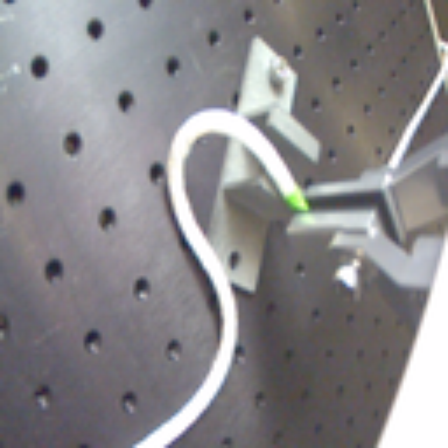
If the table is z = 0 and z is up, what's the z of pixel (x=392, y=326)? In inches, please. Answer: 0.0 inches
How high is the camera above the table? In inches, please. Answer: 5.2 inches
